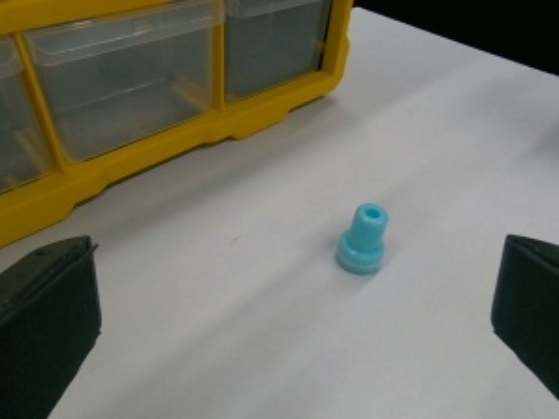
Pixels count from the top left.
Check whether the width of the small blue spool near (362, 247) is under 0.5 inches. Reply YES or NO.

NO

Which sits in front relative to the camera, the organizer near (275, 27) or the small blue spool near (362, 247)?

small blue spool

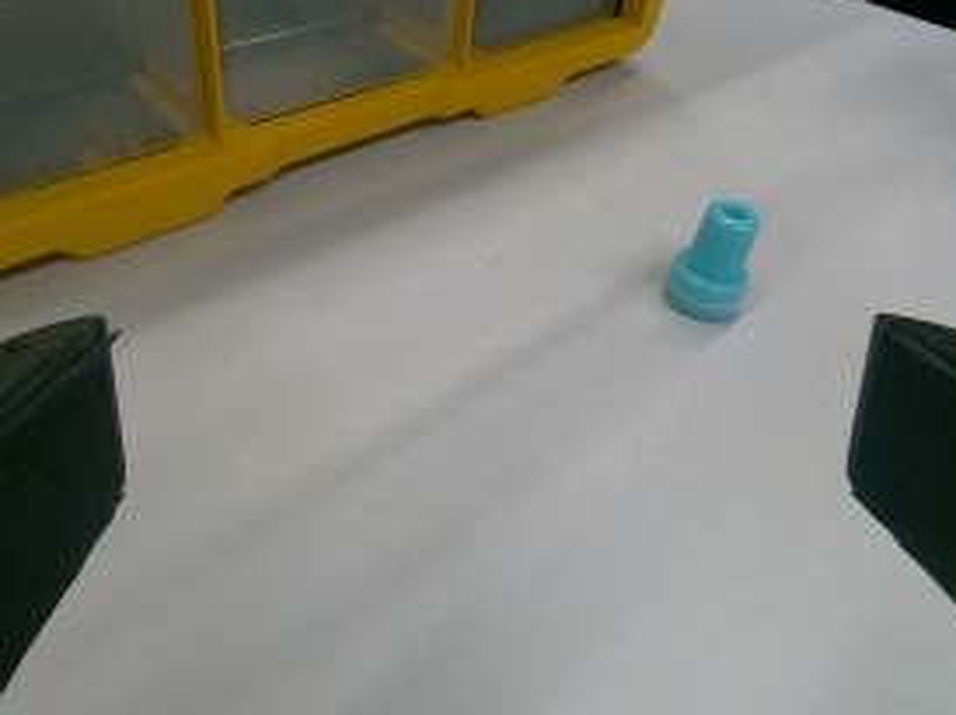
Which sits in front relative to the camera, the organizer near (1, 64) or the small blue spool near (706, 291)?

organizer

